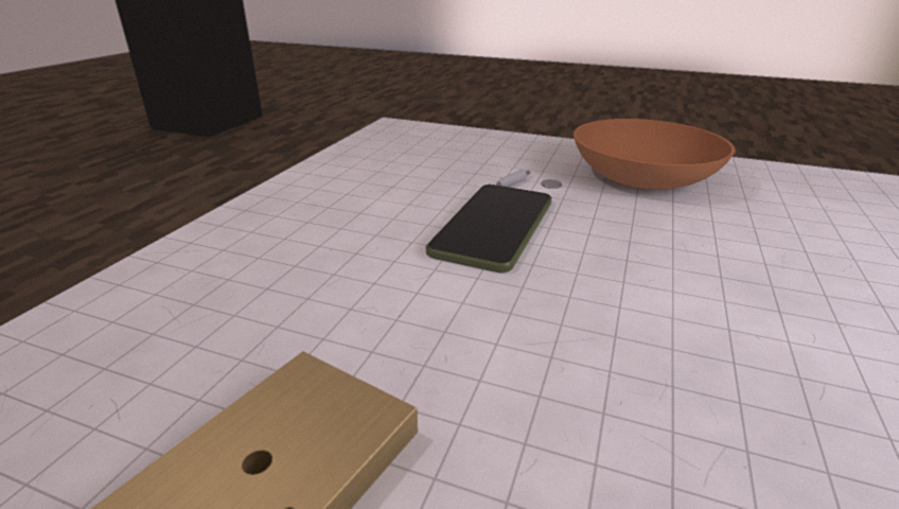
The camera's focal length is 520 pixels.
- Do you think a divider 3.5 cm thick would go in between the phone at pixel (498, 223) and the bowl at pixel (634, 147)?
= yes
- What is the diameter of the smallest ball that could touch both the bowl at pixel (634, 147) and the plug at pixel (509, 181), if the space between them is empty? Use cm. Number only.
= 5.2
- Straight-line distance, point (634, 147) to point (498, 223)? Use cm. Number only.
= 24.6
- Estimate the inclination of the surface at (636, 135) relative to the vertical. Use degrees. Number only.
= 36
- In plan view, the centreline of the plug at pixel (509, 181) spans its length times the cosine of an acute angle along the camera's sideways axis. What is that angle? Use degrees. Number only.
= 47
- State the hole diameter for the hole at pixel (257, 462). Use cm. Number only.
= 1.2
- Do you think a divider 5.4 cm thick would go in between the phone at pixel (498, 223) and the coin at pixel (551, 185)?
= no
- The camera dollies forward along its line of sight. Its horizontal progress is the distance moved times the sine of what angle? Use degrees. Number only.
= 60
